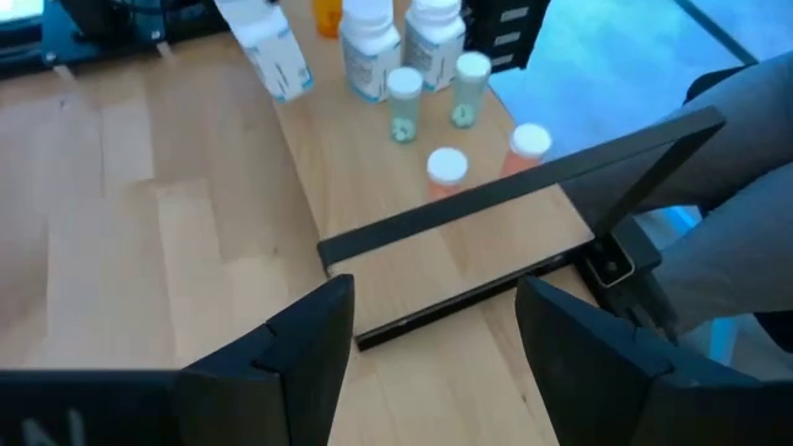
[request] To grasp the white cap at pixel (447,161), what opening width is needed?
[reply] 2.6 centimeters
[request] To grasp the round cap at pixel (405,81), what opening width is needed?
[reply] 2.6 centimeters
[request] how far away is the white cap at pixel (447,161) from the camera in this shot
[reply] 26.5 centimeters
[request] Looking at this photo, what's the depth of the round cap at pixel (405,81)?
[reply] 29.9 centimeters
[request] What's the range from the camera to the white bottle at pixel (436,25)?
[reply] 32.1 centimeters
